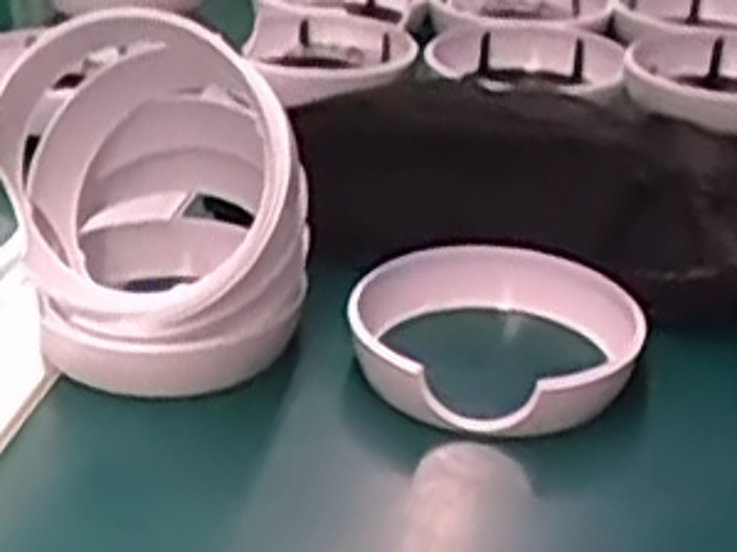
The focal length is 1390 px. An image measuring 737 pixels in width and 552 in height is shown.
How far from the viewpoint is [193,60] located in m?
0.553

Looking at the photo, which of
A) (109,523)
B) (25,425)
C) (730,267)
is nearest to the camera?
(109,523)

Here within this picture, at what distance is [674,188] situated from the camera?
0.601m

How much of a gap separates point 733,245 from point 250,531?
25.9 cm

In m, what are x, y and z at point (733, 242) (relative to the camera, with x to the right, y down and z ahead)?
(0.157, -0.014, 0.608)

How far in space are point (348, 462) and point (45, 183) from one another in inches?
7.55

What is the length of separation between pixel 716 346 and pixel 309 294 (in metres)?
0.175

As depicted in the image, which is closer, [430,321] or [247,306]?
[247,306]

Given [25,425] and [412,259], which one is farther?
[412,259]

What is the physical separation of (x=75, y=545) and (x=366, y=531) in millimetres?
102

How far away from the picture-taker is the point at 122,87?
57.4 cm

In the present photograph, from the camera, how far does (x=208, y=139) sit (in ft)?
1.995

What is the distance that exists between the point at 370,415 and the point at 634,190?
0.502 ft

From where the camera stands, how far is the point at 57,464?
1.730 feet

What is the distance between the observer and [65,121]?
1.935ft

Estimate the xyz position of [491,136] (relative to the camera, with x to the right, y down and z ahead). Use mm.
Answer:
(54, -62, 621)

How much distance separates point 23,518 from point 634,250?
0.302 m

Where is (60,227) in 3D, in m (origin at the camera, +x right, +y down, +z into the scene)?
(-0.132, -0.021, 0.590)

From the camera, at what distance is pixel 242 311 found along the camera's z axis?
0.529 meters

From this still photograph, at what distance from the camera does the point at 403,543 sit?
46.9cm

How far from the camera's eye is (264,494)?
49.4cm

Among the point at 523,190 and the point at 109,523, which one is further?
the point at 523,190

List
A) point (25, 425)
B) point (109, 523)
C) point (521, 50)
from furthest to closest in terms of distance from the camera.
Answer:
point (521, 50), point (25, 425), point (109, 523)
